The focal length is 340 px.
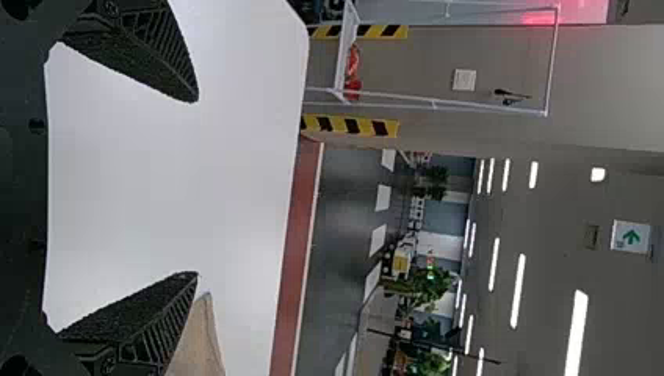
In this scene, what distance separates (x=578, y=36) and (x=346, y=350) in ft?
17.61

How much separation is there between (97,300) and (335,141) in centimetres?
262.4

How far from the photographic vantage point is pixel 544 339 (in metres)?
4.46

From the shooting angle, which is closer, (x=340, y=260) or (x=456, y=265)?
(x=340, y=260)

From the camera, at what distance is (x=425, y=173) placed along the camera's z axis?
1456.9 centimetres

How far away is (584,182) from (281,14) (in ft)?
14.82

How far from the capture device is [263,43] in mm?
517

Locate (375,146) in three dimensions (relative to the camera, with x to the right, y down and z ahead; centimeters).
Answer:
(36.1, -33.8, 285.6)

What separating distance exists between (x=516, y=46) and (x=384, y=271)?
783.0cm

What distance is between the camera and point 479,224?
36.611ft

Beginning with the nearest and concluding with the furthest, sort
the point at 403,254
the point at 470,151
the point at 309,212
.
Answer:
1. the point at 470,151
2. the point at 309,212
3. the point at 403,254

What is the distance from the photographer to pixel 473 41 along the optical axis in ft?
6.81

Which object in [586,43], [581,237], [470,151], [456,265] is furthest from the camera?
[456,265]

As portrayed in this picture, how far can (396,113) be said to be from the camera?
2186mm

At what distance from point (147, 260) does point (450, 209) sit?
14.82 metres

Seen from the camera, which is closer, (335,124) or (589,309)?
(335,124)

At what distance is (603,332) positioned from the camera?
3082 mm

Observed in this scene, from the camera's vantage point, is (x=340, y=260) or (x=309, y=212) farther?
(x=340, y=260)

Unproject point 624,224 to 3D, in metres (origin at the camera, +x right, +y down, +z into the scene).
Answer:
(2.253, 0.294, 2.590)

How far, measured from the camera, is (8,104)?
0.09 metres

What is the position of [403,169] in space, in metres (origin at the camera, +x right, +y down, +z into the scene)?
(2.249, -0.530, 10.746)

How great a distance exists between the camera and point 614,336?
291.0 cm

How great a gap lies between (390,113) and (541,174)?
4.61m
